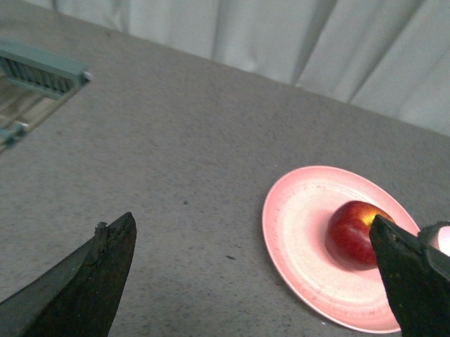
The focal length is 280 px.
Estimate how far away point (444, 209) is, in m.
0.46
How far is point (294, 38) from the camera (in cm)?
55.8
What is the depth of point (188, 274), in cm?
31.6
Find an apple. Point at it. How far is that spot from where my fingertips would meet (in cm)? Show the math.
Where the fingertips would meet: pixel (252, 223), depth ≈ 10.2 cm
Apple: pixel (347, 240), depth ≈ 31.4 cm
Forward = object depth - fingertip depth = 31.4 - 10.2 = 21.2 cm
Right of the fingertips ≈ 12.8 cm
Down from the fingertips ≈ 5.8 cm
Straight-line distance = sqrt(forward^2 + right^2 + down^2) = sqrt(21.2^2 + 12.8^2 + 5.8^2) = 25.4 cm
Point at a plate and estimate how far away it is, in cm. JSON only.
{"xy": [302, 200], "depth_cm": 40.8}
